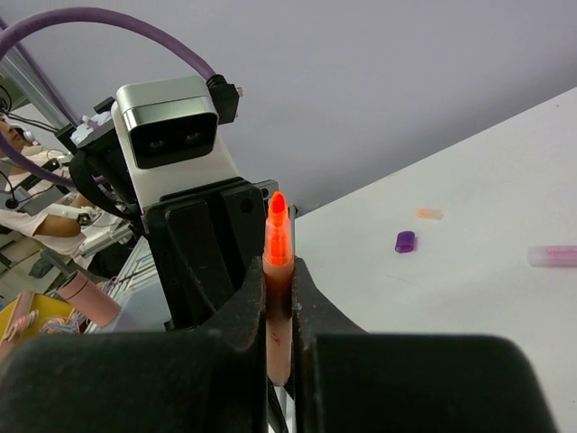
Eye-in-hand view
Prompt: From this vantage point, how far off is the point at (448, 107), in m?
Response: Around 0.674 m.

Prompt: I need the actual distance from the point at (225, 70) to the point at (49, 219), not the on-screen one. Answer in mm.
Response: Approximately 1115 mm.

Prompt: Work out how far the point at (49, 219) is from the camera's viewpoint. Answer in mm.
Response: The camera is 1358 mm from the point at (49, 219).

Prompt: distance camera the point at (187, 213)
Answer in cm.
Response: Depth: 17.6 cm.

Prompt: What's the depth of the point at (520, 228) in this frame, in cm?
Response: The depth is 44.0 cm.

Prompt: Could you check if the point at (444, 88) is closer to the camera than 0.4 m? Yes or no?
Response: no

